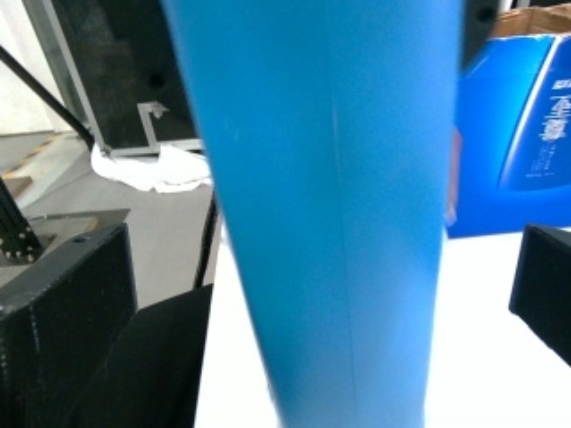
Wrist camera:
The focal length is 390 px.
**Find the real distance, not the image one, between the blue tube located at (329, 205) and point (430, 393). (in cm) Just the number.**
22.6

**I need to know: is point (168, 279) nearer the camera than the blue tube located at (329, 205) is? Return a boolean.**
False

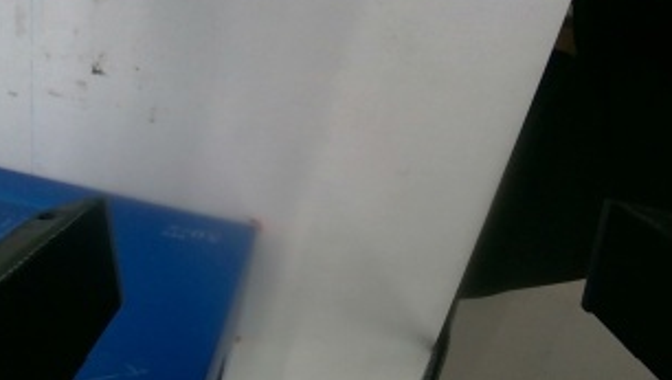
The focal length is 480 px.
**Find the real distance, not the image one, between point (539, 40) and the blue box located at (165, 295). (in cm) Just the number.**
24.6

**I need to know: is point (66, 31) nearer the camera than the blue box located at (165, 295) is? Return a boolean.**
False

